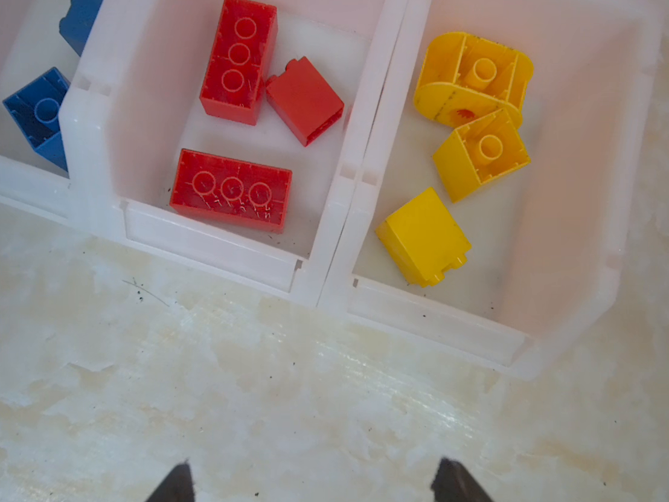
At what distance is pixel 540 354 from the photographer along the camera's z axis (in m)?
0.208

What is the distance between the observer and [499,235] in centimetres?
26.2

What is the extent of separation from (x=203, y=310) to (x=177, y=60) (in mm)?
131

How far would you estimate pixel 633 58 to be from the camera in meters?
0.201

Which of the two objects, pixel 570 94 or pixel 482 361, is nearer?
pixel 482 361

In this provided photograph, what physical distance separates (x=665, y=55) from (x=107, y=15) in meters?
0.352

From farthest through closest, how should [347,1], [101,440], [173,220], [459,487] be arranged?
[347,1] > [101,440] > [173,220] > [459,487]

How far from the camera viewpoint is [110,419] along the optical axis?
22.5 centimetres

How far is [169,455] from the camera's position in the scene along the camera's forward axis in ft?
0.739

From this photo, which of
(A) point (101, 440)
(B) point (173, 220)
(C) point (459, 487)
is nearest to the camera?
(C) point (459, 487)

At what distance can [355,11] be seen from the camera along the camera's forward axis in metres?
0.250

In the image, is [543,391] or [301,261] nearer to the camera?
[301,261]

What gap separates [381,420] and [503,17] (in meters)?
0.219

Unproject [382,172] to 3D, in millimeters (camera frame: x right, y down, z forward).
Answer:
(20, -32, 177)

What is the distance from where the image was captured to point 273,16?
24.0 cm

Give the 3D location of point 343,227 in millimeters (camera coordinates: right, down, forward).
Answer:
(3, -10, 179)

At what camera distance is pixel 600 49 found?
0.226m

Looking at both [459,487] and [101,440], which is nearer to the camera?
[459,487]

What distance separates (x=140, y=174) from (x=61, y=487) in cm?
16.9

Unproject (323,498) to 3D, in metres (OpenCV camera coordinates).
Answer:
(-0.007, 0.132, 0.230)

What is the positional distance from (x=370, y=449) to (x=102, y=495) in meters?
0.153

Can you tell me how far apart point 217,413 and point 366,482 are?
9.3cm

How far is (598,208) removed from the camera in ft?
0.631
